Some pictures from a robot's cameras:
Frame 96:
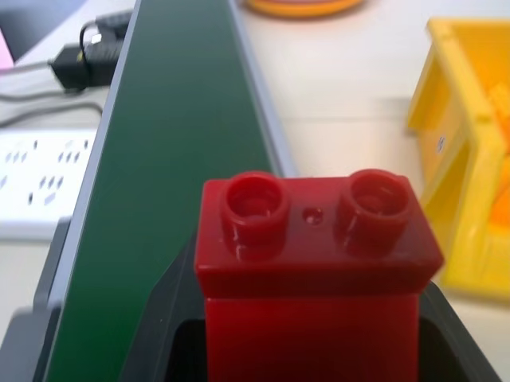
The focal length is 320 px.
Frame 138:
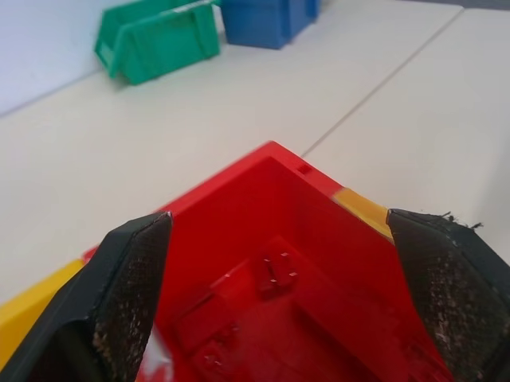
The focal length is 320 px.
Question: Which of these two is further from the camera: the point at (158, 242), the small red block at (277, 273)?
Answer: the small red block at (277, 273)

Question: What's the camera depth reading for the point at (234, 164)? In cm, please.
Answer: approximately 17.9 cm

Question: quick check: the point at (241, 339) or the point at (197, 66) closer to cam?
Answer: the point at (241, 339)

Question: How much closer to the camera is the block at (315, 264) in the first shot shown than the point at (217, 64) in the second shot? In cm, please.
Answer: 43.1 cm

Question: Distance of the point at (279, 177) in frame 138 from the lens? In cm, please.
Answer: approximately 18.4 cm

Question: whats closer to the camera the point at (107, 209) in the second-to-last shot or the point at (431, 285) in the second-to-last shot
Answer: the point at (431, 285) in the second-to-last shot

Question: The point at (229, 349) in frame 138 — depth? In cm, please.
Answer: approximately 17.4 cm

